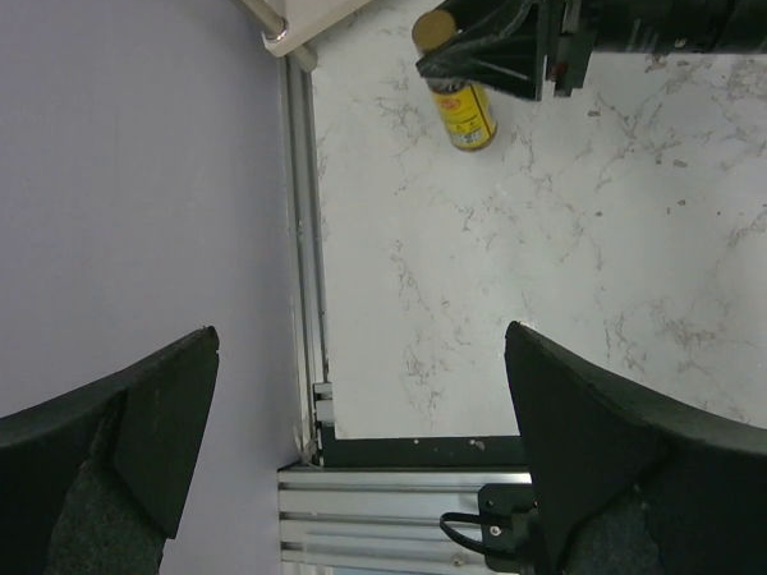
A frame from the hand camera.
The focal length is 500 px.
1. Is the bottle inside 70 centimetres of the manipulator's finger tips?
yep
